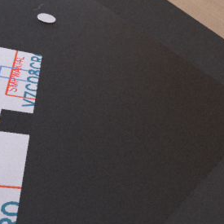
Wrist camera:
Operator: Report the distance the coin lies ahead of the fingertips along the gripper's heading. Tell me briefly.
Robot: Estimated 30.4 centimeters.
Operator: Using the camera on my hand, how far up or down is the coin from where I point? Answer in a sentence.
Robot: Offset is 4.7 centimeters up.
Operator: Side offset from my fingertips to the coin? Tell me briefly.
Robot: About 12.3 centimeters left.
